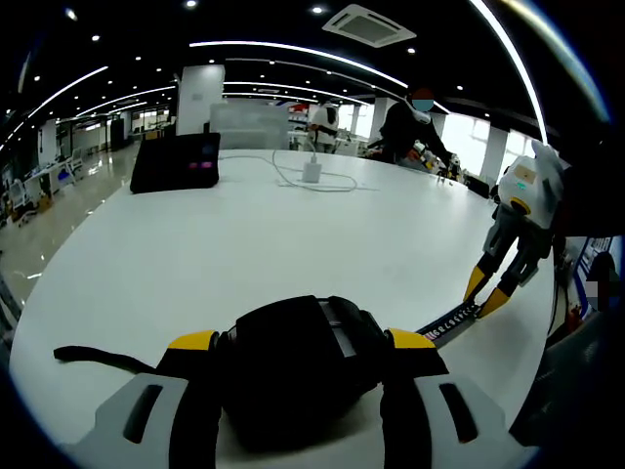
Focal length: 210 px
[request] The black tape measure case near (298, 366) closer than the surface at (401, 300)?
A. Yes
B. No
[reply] A.
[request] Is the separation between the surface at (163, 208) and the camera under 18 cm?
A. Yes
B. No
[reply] B.
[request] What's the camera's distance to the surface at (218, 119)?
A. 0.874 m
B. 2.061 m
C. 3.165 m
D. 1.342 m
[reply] A.
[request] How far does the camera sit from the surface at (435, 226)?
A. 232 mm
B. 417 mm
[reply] B.
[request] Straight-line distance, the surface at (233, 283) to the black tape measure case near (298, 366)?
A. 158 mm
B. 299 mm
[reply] A.
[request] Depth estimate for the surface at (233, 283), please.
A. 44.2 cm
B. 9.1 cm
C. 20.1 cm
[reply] C.
